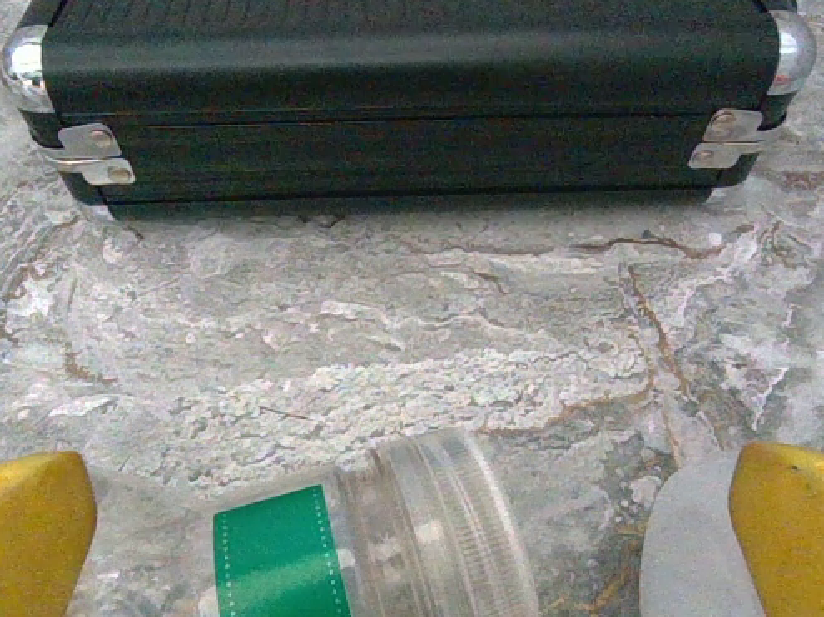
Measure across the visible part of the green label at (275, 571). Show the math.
Physical size ≈ 1.8 cm
Opposite edges: (216, 585), (336, 558)
Apparent size = √((336 − 216)² + (585 − 558)²) = 123 px
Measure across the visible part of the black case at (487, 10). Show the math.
Physical size ≈ 19.6 cm
Opposite edges: (19, 27), (789, 0)
Apparent size = √((789 − 19)² + (27 − 0)²) = 770 px
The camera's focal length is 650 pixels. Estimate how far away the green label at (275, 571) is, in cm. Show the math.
Depth = focal length × physical size / apparent size = 650 × 1.8 / 123 = 9.5 cm
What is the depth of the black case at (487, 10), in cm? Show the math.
Depth = focal length × physical size / apparent size = 650 × 19.6 / 770 = 16.5 cm
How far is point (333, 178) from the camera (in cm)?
18.3
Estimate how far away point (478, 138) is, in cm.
17.5
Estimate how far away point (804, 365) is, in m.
0.17
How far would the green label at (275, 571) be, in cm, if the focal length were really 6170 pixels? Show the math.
Depth = focal length × physical size / apparent size = 6170 × 1.8 / 123 = 90.3 cm
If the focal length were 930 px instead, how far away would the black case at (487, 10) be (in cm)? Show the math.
Depth = focal length × physical size / apparent size = 930 × 19.6 / 770 = 23.7 cm
